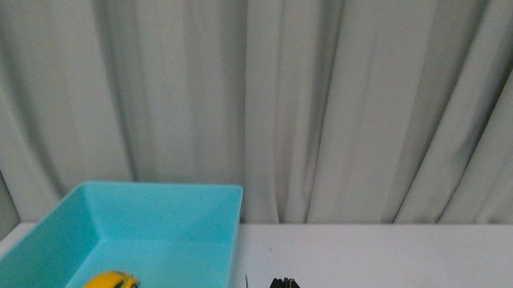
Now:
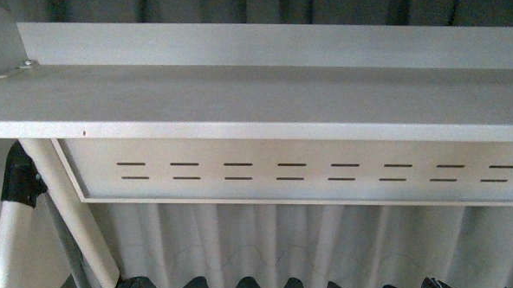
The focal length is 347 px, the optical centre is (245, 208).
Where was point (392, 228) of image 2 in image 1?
hidden
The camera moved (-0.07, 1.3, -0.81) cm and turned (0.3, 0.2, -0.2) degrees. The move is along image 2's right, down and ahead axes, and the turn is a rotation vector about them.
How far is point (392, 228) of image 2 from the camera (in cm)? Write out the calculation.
Same point in image 1: hidden, so can't triangulate
Depth by eye ≈ 75.7 cm
